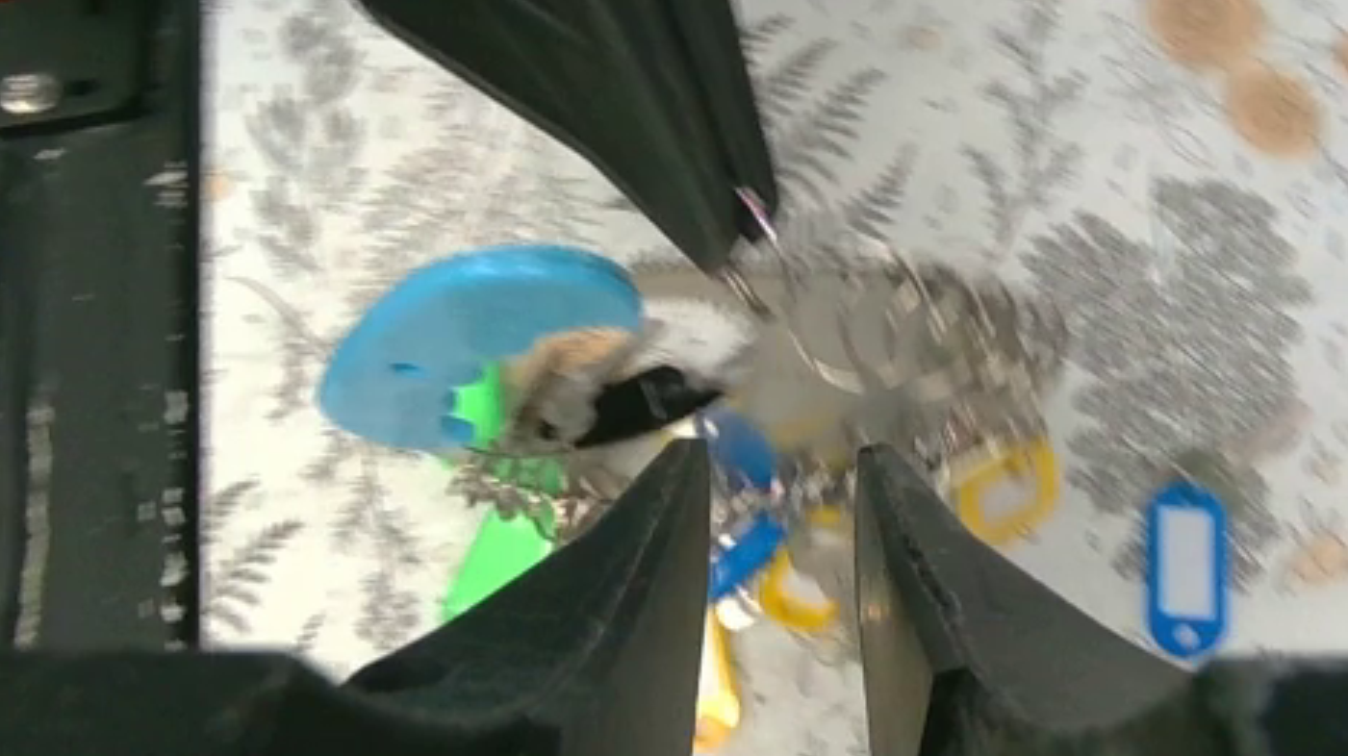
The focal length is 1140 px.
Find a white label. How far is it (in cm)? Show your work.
Position in the image: (1184, 529)
Edges: (1183, 508), (1188, 617)
Size in pixels = sqrt((1188 - 1183)**2 + (617 - 508)**2) = 109 px
Real size ~ 3.0 cm
Depth = focal length * real size / size in pixels = 1140 * 3.0 / 109 = 31.4 cm
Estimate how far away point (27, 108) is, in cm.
36.8
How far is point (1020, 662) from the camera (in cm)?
7.8
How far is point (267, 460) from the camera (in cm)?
33.8
